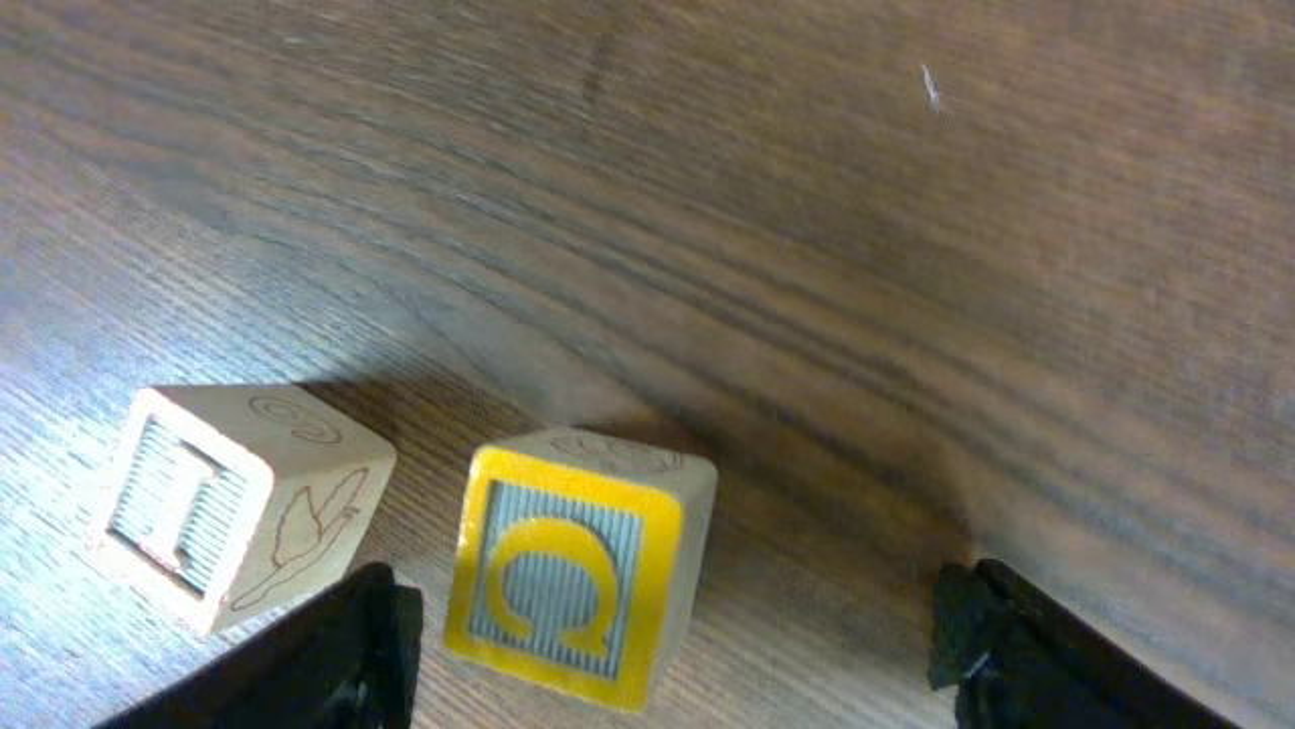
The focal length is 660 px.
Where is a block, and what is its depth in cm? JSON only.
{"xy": [249, 474], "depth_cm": 10.0}
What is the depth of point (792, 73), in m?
0.110
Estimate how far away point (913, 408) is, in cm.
10.4
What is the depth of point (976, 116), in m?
0.103
